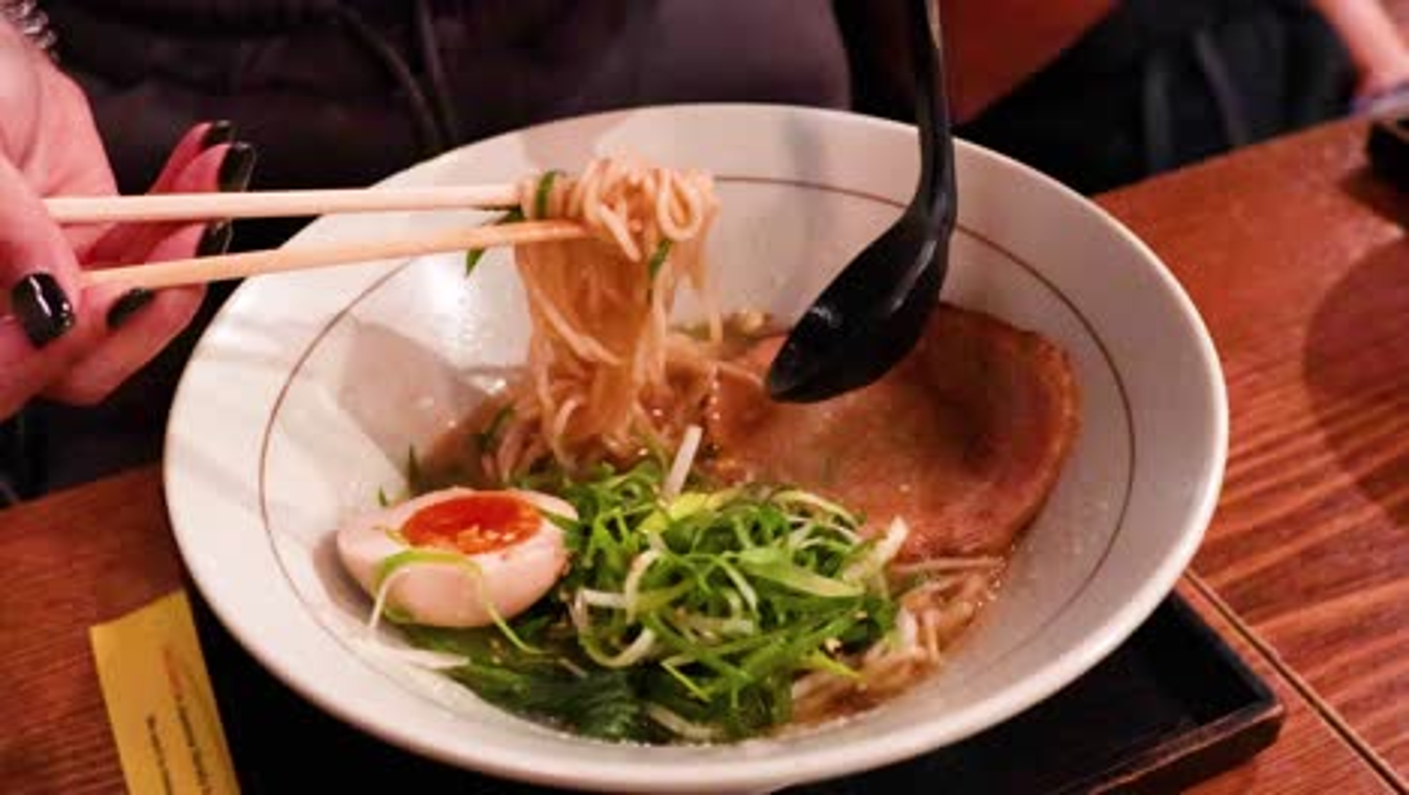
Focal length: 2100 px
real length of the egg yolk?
The longest side of the egg yolk is approximately 3.3 cm.
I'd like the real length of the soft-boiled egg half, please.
The maximum extent of the soft-boiled egg half is roughly 5.1 cm.
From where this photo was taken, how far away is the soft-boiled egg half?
The distance between the lens and the soft-boiled egg half is 48.5 cm.
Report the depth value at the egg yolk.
The distance between the lens and the egg yolk is 49.7 cm.
